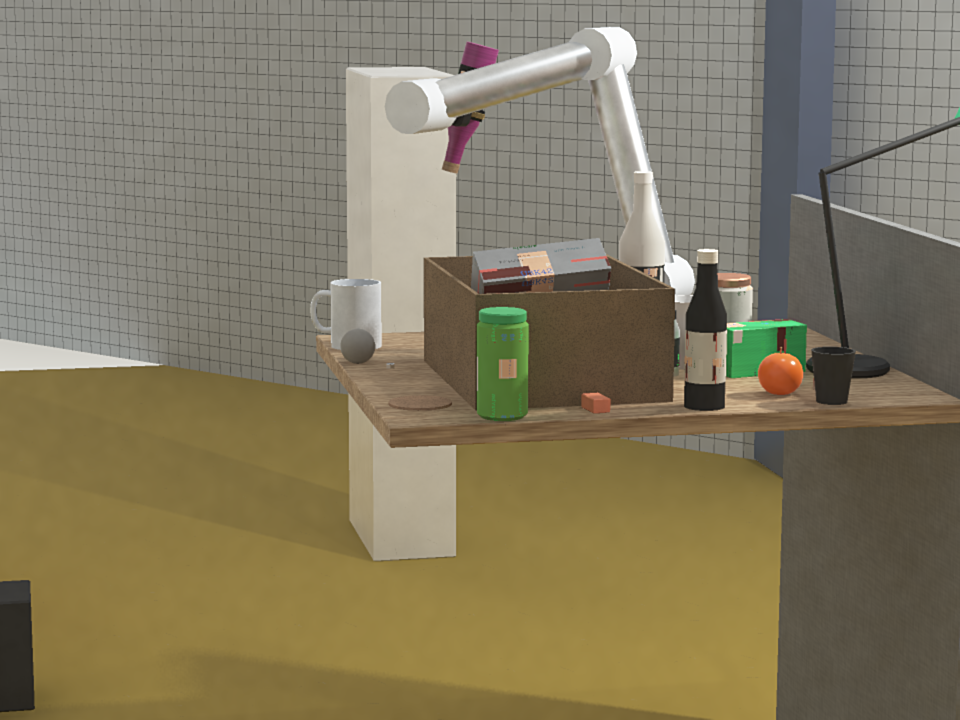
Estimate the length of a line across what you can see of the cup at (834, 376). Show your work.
Physical size ≈ 5.4 cm
Endpoints: (814, 376), (851, 376)
Apparent size = 851 − 814 = 37 px
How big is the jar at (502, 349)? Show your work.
Physical size ≈ 16.0 cm
Endpoints: (502, 307), (502, 420)
Apparent size = 420 − 307 = 113 px
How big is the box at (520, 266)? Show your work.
Physical size ≈ 20.7 cm
Endpoints: (472, 268), (608, 264)
Apparent size = √((608 − 472)² + (268 − 264)²) = 136 px
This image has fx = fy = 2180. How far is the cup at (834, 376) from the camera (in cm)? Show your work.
Depth = focal length × physical size ÷ apparent size = 2180 × 5.4 ÷ 37 = 318.2 cm
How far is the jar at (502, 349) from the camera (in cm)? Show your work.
Depth = focal length × physical size ÷ apparent size = 2180 × 16.0 ÷ 113 = 308.7 cm
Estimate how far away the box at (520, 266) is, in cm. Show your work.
Depth = focal length × physical size ÷ apparent size = 2180 × 20.7 ÷ 136 = 331.8 cm
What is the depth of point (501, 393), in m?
3.082
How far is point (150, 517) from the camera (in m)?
5.660
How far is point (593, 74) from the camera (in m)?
3.704
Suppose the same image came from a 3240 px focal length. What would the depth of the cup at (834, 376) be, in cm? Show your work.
Depth = focal length × physical size ÷ apparent size = 3240 × 5.4 ÷ 37 = 472.9 cm
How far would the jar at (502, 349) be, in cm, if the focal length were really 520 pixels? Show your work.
Depth = focal length × physical size ÷ apparent size = 520 × 16.0 ÷ 113 = 73.6 cm
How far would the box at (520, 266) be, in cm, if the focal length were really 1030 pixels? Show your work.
Depth = focal length × physical size ÷ apparent size = 1030 × 20.7 ÷ 136 = 156.8 cm
